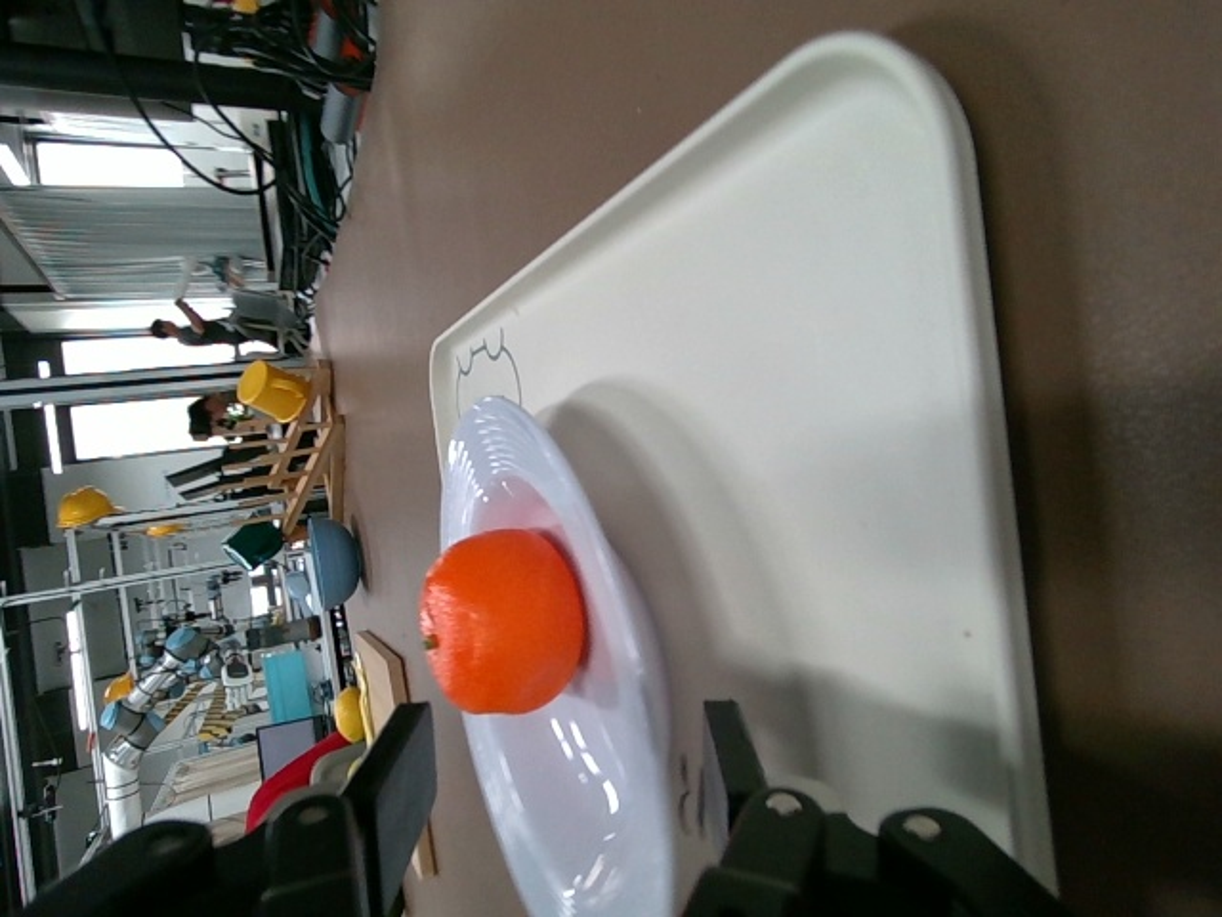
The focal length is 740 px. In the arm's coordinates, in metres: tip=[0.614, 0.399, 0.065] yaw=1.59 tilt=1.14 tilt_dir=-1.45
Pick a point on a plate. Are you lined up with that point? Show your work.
Plate: at (569, 772)
Going straight down, the gripper lands at: (794, 669)
Gap right in the image: about -0.135 m
Gap up in the image: about -0.111 m
Image right, in the arm's axes = (cos(yaw), sin(yaw)) = (cos(1.59), sin(1.59)) = (-0.019, 1.000)
Image up, in the arm's axes = (-sin(yaw), cos(yaw)) = (-1.000, -0.019)
Move = gap right * image right + gap up * image up = -0.135 * (-0.019, 1.000) + (-0.111) * (-1.000, -0.019) = (0.114, -0.133) m
New position = tip + move = (0.614, 0.399) + (0.114, -0.133) = (0.728, 0.266) m
Length of the move = sqrt(0.114^2 + (-0.133)^2) = 0.175 m
Lined up (within 0.02 m)? 0.175 >= 0.02, so no
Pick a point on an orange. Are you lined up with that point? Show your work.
Orange: at (503, 616)
Going straight down, the gripper lands at: (794, 669)
Gap right in the image: about -0.116 m
Gap up in the image: about -0.023 m, after correcting for the viewing angle (in raw pixels, the point is above the landing spot)
Image right, in the arm's axes = (cos(yaw), sin(yaw)) = (cos(1.59), sin(1.59)) = (-0.019, 1.000)
Image up, in the arm's axes = (-sin(yaw), cos(yaw)) = (-1.000, -0.019)
Move = gap right * image right + gap up * image up = -0.116 * (-0.019, 1.000) + (-0.023) * (-1.000, -0.019) = (0.025, -0.116) m
New position = tip + move = (0.614, 0.399) + (0.025, -0.116) = (0.639, 0.283) m
Length of the move = sqrt(0.025^2 + (-0.116)^2) = 0.119 m
Lined up (within 0.02 m)? 0.119 >= 0.02, so no
